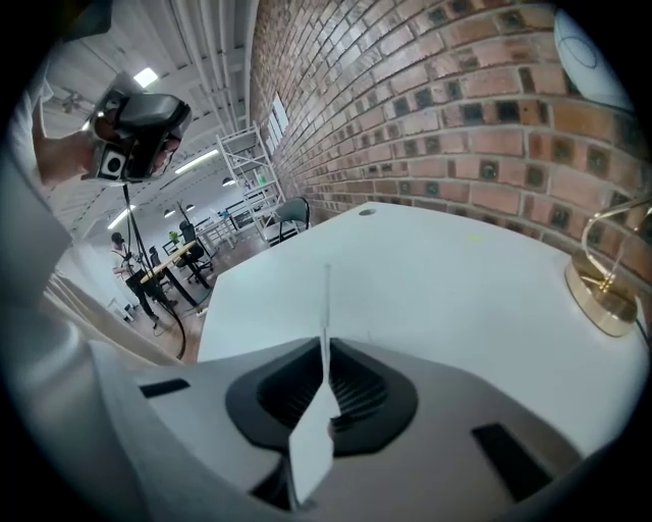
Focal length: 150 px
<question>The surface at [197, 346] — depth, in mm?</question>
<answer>1190</answer>
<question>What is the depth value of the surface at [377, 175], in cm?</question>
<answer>52.6</answer>
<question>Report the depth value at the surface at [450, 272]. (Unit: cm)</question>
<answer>19.0</answer>
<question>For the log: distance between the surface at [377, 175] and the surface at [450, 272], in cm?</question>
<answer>47.7</answer>
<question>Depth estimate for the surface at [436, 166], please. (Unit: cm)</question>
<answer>31.5</answer>
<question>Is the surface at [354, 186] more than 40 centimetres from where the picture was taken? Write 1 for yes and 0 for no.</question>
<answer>1</answer>
